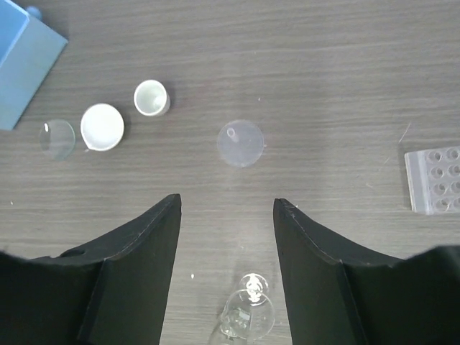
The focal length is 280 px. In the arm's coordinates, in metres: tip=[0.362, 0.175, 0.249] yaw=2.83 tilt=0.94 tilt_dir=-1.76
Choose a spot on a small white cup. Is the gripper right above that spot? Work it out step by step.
Small white cup: pixel (103, 125)
Going straight down, the gripper lands at: (257, 196)
Offset right in the image ≈ -0.216 m
Offset up in the image ≈ 0.099 m
Image right, in the arm's axes = (cos(yaw), sin(yaw)) = (cos(2.83), sin(2.83)) = (-0.952, 0.307)
Image up, in the arm's axes = (-sin(yaw), cos(yaw)) = (-0.307, -0.952)
Move = offset right × image right + offset up × image up = -0.216 × (-0.952, 0.307) + 0.099 × (-0.307, -0.952) = (0.175, -0.161) m
Goal = tip + move = (0.362, 0.175) + (0.175, -0.161) = (0.537, 0.014) m
Distance to move = √(0.175² + (-0.161)²) = 0.238 m
Lined up (within 0.02 m)? 0.238 ≥ 0.02, so no
